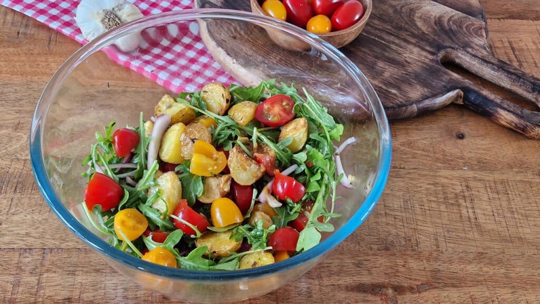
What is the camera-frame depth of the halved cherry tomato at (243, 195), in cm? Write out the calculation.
Edges: (243, 185), (243, 214)
Physical size across the line of sight ≈ 2.0 cm
Size in the image = 214 - 185 = 29 px
Focal length ≈ 810 px
Distance = focal length × physical size / size in the image = 810 × 2.0 / 29 = 55.9 cm
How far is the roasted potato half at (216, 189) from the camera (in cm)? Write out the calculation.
Edges: (198, 199), (230, 175)
Physical size across the line of sight ≈ 2.7 cm
Size in the image = √((230 - 198)² + (199 - 175)²) = 40 px
Distance = focal length × physical size / size in the image = 810 × 2.7 / 40 = 54.7 cm
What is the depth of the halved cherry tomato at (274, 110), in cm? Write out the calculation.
Edges: (254, 113), (294, 113)
Physical size across the line of sight ≈ 2.9 cm
Size in the image = 294 - 254 = 40 px
Distance = focal length × physical size / size in the image = 810 × 2.9 / 40 = 58.7 cm
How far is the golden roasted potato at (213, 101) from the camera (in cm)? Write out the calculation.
Edges: (215, 82), (215, 113)
Physical size across the line of sight ≈ 2.2 cm
Size in the image = 113 - 82 = 31 px
Distance = focal length × physical size / size in the image = 810 × 2.2 / 31 = 57.5 cm
